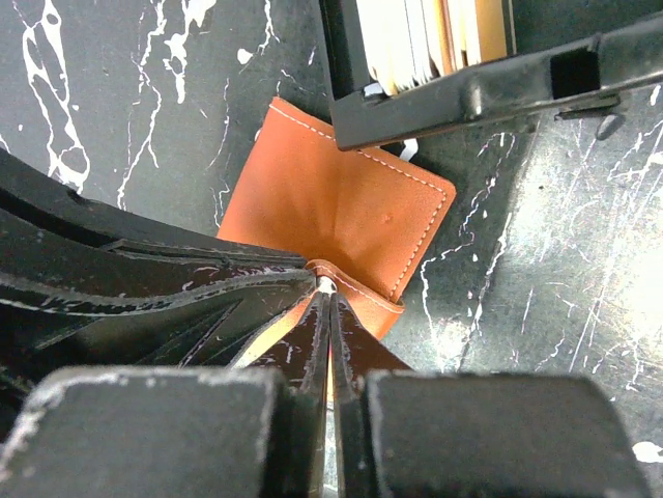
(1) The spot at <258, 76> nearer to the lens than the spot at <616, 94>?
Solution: Nope.
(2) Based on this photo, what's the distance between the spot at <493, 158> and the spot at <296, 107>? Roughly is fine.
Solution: 3in.
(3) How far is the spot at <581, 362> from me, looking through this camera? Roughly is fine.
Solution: 6in.
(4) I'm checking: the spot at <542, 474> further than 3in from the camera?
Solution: Nope.
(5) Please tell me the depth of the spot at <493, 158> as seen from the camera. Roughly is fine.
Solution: 6in.
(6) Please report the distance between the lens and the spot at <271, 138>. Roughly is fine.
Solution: 6in.
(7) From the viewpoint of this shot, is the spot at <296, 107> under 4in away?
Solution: Nope.
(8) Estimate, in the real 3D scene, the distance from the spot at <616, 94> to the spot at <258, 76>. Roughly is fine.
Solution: 5in.
